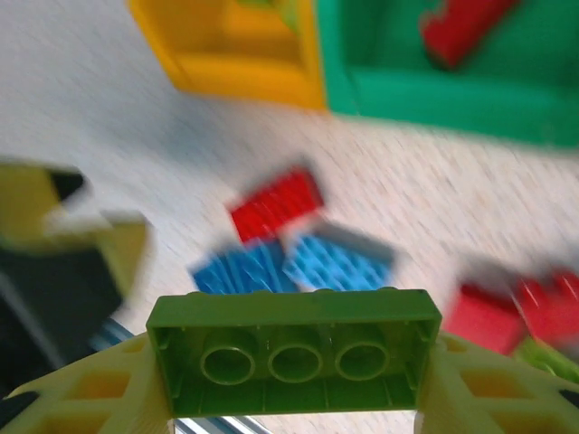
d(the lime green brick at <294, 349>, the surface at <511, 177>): 6.7 in
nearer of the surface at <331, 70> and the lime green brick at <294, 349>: the lime green brick at <294, 349>
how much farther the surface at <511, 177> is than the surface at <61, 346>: 2.1 in
